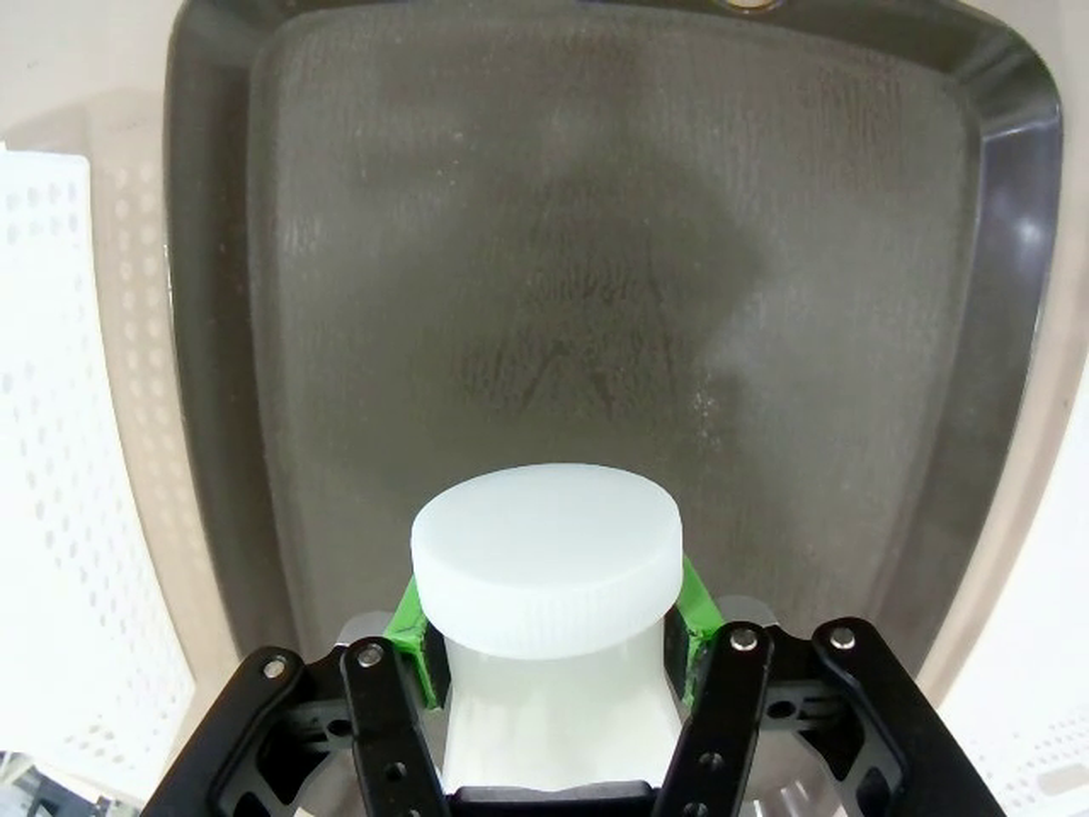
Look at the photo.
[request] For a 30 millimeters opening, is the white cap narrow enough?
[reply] No
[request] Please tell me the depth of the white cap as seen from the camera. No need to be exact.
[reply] 115 millimeters
